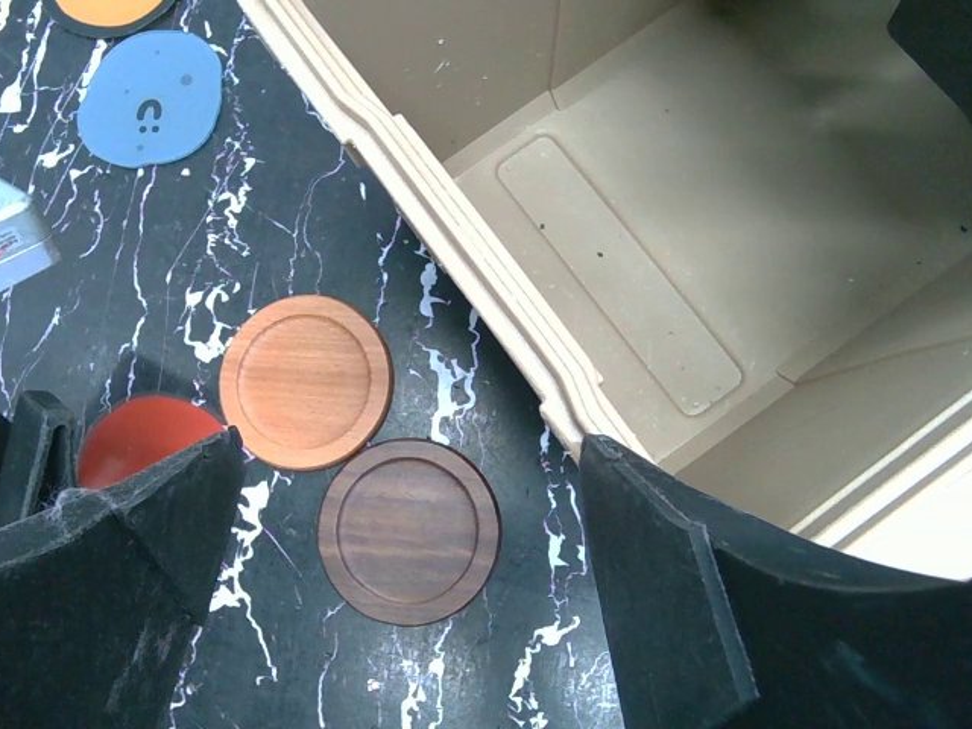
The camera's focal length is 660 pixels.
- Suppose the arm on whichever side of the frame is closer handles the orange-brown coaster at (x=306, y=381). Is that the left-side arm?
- yes
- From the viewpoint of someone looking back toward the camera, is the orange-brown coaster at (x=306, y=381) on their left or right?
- right
